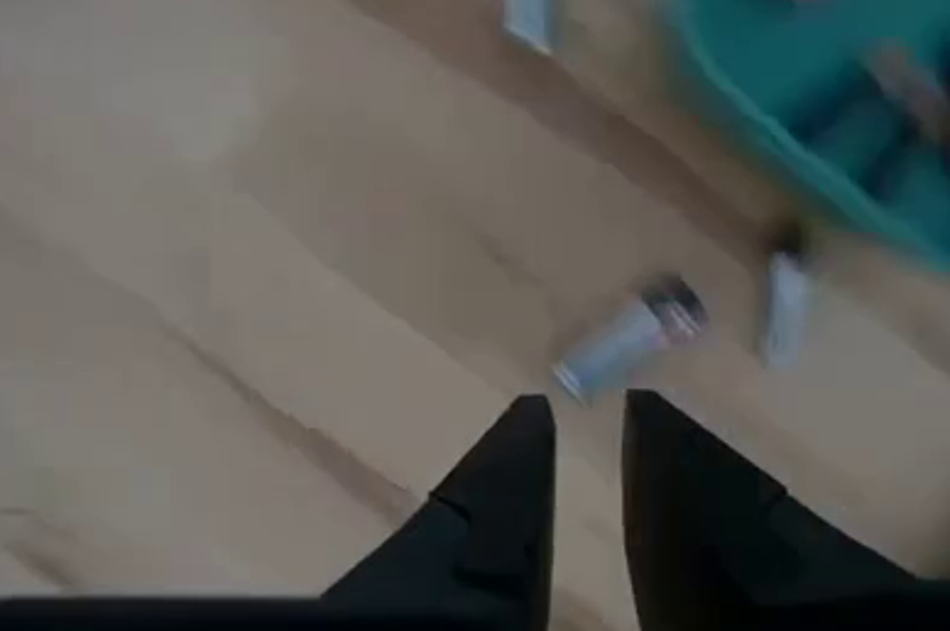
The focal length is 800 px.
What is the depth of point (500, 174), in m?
0.245
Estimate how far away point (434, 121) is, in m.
0.243
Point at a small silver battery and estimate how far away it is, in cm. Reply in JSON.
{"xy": [662, 319], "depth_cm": 25.0}
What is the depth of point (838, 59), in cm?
24.1
